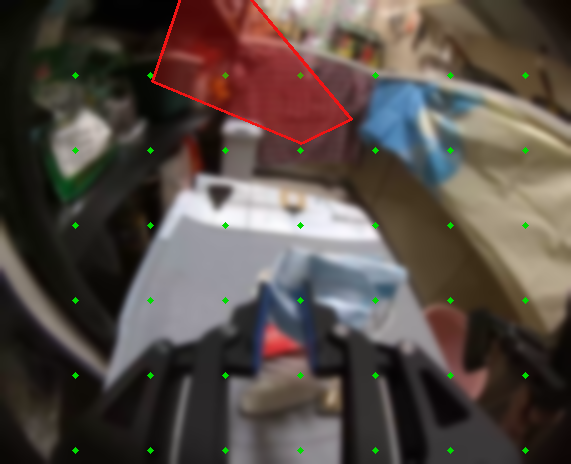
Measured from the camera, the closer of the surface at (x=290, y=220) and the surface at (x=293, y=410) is the surface at (x=293, y=410).
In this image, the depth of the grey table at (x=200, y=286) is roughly 0.29 meters.
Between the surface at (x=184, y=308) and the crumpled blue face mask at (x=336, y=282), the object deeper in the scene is the surface at (x=184, y=308).
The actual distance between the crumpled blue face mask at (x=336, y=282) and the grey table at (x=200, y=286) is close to 0.22 meters.
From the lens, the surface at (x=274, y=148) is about 1.19 meters away.
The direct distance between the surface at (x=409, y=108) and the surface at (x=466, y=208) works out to 0.52 meters.
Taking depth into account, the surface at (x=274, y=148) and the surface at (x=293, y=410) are 1.22 meters apart.
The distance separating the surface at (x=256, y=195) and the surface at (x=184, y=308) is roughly 0.29 meters.
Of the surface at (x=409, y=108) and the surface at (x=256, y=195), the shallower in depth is the surface at (x=256, y=195).
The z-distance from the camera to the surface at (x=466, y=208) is 0.46 meters.
